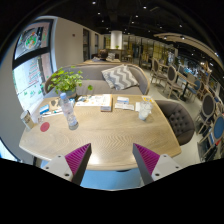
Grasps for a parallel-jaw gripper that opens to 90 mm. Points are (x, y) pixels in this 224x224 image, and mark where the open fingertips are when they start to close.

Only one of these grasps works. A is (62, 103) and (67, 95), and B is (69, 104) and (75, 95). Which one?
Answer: A

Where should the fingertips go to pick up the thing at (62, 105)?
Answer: [[58, 104], [69, 95]]

